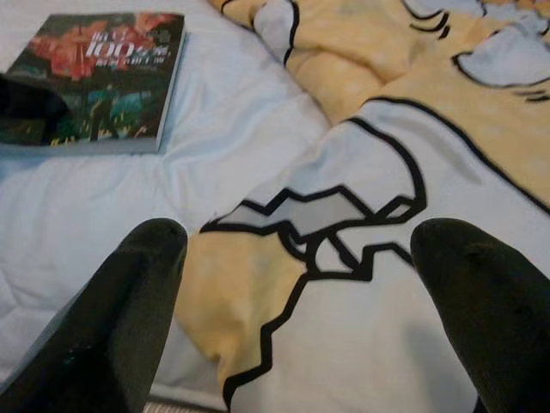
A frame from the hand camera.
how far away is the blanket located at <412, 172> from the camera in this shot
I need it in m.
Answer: The depth is 0.20m.
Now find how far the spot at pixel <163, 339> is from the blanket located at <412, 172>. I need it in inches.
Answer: That's roughly 7in.
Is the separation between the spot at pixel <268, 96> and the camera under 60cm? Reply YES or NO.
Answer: YES
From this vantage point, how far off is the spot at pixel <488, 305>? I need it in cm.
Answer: Depth: 7cm.
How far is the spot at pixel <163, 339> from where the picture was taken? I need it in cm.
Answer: About 8cm.
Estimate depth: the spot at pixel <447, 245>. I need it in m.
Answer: Its depth is about 0.08m.
